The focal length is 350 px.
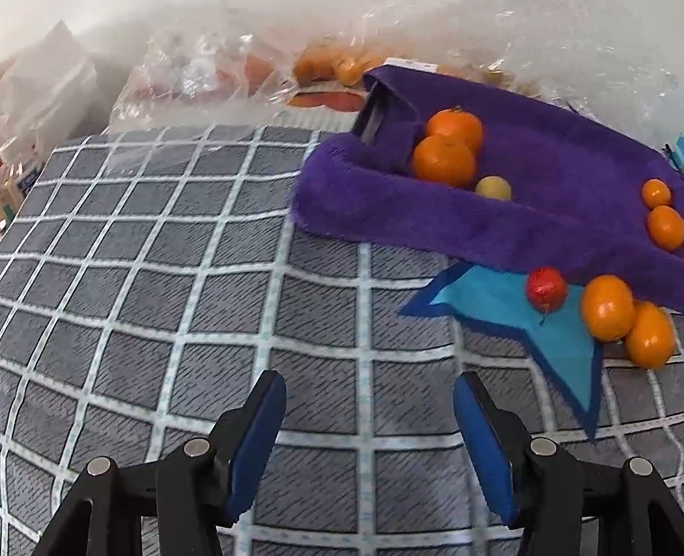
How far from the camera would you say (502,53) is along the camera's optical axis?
0.330m

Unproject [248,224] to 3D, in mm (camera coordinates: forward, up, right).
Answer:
(192, 30, -53)

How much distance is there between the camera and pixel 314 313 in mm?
159

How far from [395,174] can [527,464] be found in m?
0.182

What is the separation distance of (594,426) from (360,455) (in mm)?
109

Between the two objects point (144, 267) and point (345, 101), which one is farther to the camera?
point (345, 101)

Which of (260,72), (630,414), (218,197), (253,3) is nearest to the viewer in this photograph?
(630,414)

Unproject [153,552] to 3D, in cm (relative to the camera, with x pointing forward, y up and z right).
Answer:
(8.6, -9.9, -7.2)

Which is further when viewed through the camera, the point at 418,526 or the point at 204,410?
the point at 204,410

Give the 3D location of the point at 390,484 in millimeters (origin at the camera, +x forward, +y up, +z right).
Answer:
(111, -74, 16)

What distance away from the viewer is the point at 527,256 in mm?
170

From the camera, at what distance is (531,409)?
12.9cm

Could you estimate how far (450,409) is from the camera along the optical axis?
0.424 feet

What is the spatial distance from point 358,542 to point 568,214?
238mm

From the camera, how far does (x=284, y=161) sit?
22.9 cm

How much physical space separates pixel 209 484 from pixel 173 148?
0.799ft

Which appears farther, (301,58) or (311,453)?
(301,58)

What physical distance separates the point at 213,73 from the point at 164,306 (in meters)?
0.222

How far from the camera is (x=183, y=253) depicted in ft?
0.592

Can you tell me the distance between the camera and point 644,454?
10.7 centimetres

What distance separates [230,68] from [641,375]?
381 mm

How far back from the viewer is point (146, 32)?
0.373 meters

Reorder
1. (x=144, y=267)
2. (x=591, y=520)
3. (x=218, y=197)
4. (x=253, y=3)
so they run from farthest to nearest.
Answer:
(x=253, y=3) → (x=218, y=197) → (x=144, y=267) → (x=591, y=520)
